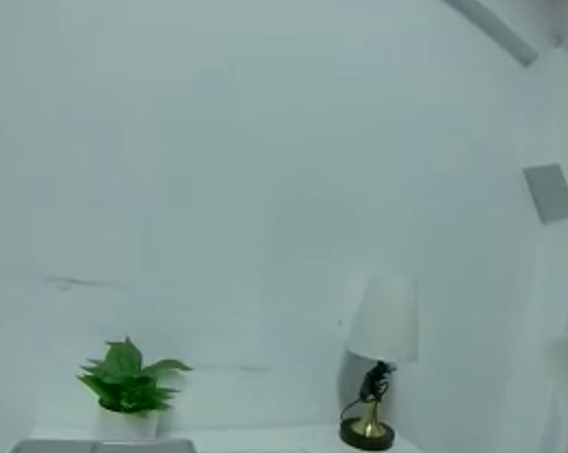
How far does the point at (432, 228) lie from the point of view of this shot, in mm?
875 mm
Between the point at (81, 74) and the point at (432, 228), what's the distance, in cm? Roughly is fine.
92 cm
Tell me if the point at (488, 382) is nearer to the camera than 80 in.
Yes
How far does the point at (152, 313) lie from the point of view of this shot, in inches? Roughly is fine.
25 in
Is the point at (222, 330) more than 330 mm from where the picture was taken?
Yes
